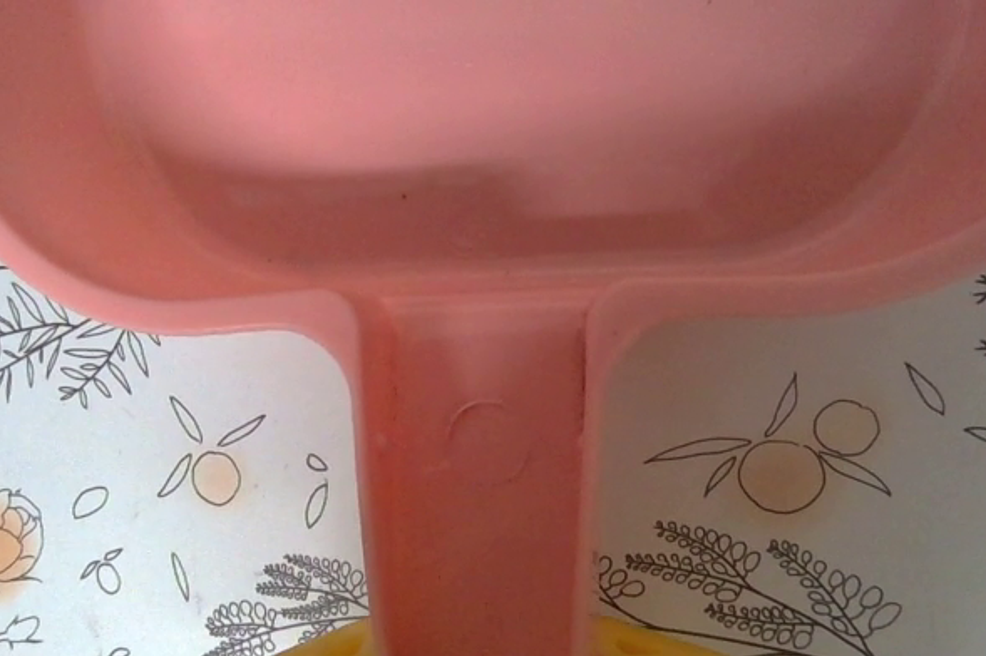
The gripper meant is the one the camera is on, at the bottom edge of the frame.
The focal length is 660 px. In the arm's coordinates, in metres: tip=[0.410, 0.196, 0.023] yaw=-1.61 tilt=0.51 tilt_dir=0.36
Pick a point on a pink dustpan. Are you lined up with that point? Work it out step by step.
Pink dustpan: pixel (466, 193)
Where the gripper would land: (488, 650)
Gap right in the image ≈ -0.003 m
Gap up in the image ≈ 0.067 m
Image right, in the arm's axes = (cos(yaw), sin(yaw)) = (cos(-1.61), sin(-1.61)) = (-0.039, -0.999)
Image up, in the arm's axes = (-sin(yaw), cos(yaw)) = (0.999, -0.039)
Move = gap right × image right + gap up × image up = -0.003 × (-0.039, -0.999) + 0.067 × (0.999, -0.039) = (0.067, 0.000) m
Target = tip + move = (0.410, 0.196) + (0.067, 0.000) = (0.477, 0.196) m
Distance to move = √(0.067² + 0.000²) = 0.067 m
Lined up (within 0.02 m)? 0.067 ≥ 0.02, so no
